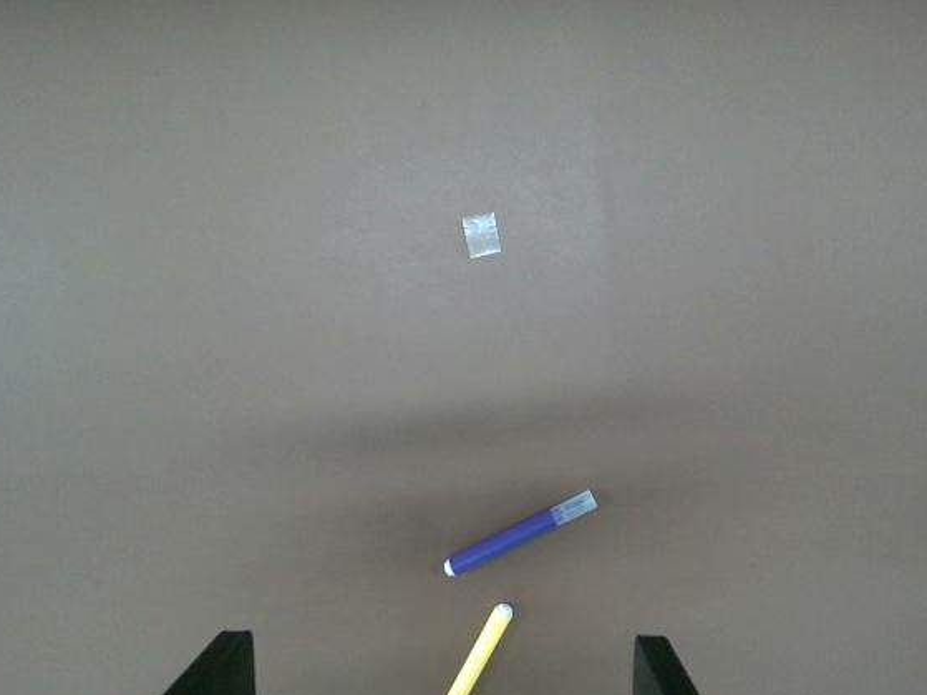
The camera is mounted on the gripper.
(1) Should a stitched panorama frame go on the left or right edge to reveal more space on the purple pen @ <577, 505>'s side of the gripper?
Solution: right
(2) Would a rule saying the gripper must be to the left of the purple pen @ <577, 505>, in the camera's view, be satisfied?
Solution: yes
